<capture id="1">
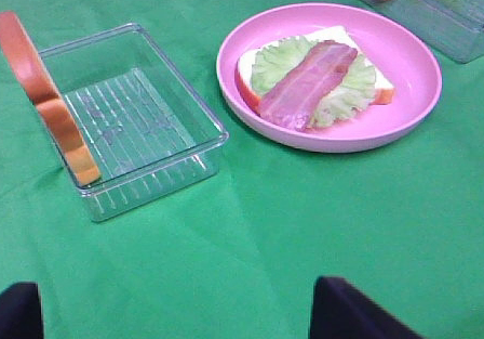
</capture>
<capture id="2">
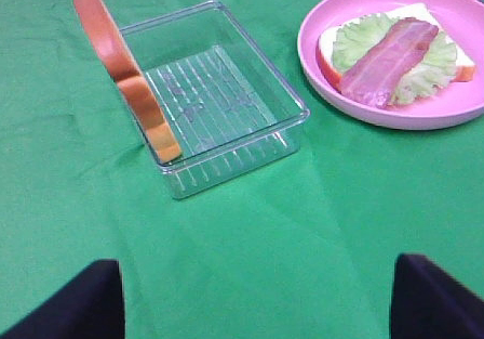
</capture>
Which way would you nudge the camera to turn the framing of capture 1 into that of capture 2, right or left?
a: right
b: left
b
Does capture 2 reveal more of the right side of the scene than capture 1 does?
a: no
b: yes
a
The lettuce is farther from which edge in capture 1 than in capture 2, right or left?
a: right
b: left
a
